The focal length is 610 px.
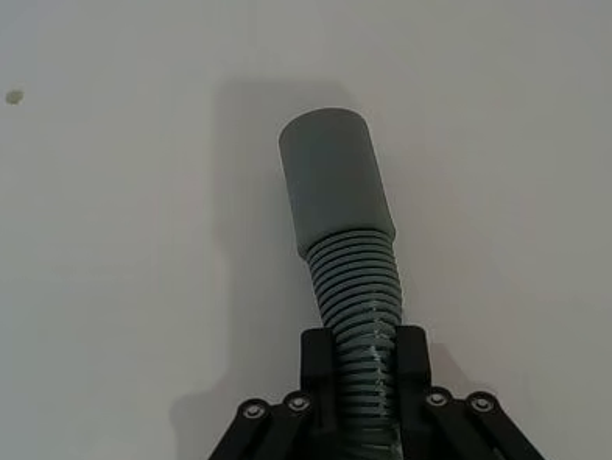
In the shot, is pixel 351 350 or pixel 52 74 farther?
pixel 52 74

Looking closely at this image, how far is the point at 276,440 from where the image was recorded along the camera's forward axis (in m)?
0.141

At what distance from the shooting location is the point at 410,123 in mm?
198

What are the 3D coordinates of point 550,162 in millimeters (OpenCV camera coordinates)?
(77, -21, 191)

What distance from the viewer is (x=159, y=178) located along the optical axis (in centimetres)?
19.6

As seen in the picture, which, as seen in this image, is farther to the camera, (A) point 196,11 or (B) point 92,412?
(A) point 196,11

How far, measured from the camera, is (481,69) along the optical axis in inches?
8.06

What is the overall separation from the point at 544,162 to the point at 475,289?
4.8 cm

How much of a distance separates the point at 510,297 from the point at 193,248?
3.75 inches

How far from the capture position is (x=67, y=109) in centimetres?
20.6

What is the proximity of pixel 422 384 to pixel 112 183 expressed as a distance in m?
0.113

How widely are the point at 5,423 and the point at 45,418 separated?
0.011 meters

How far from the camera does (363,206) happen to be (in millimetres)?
174

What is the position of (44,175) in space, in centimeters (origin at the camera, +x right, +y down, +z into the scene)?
(-8.2, -1.7, 19.8)

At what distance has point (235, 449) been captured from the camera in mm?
139

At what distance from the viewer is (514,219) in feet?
0.606

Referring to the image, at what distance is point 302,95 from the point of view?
0.669 ft

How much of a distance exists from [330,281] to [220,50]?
93 millimetres

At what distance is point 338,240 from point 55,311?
0.280 feet

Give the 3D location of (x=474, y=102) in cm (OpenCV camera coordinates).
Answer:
(5.5, -4.2, 20.0)
